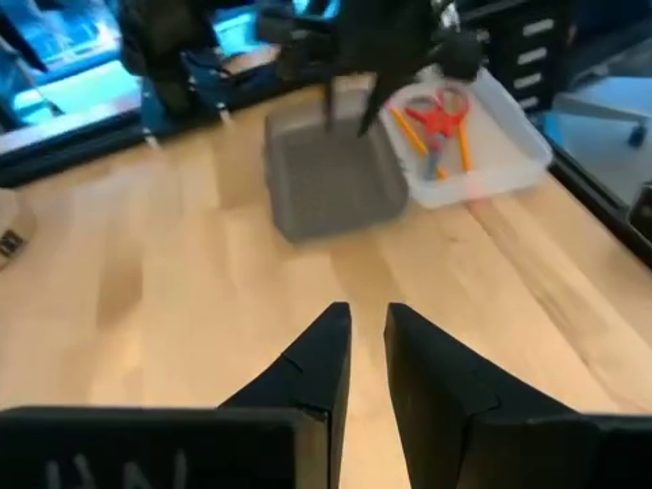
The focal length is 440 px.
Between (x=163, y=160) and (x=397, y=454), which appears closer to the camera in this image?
(x=397, y=454)

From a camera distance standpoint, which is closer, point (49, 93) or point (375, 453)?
point (375, 453)

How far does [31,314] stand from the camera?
0.451m

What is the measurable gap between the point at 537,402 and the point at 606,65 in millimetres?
1500

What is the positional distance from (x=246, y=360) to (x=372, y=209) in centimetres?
18.9

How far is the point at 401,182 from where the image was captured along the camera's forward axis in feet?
1.492

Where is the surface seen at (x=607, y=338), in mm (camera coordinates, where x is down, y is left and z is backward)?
(70, -208, -321)

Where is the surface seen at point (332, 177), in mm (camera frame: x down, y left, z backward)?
(-75, -7, -490)

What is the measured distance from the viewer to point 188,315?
411 mm

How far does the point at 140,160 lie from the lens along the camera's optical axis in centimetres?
59.8

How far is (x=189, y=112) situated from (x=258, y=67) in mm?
131

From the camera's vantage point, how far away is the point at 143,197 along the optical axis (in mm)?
544

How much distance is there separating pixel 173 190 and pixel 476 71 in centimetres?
36.9

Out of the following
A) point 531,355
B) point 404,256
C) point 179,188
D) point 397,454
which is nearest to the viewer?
point 397,454

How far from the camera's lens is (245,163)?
0.548m

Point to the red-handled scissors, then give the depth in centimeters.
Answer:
(436, 116), 52.3 centimeters

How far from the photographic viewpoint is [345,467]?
29.8cm

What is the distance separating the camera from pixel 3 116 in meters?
1.919
